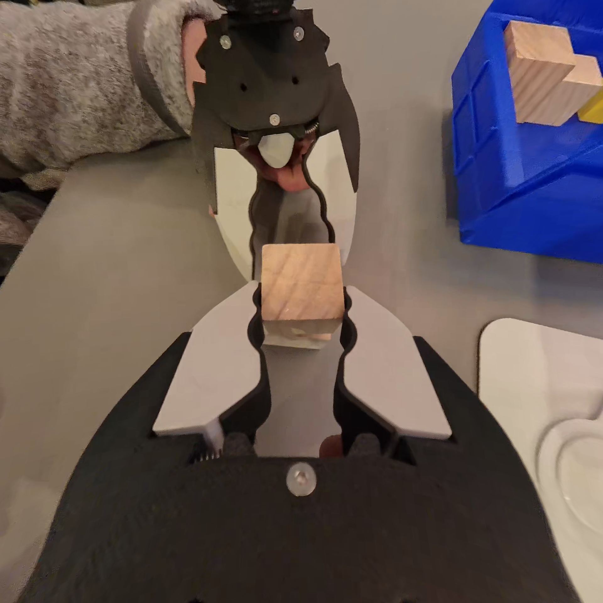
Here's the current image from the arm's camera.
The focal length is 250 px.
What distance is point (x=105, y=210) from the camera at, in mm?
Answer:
239 millimeters
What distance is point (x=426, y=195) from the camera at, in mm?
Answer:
264 millimeters
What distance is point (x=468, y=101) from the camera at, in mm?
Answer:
239 millimeters
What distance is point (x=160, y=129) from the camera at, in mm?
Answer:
232 millimeters
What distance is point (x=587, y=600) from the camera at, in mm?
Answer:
168 millimeters
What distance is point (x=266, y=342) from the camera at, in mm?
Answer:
194 millimeters
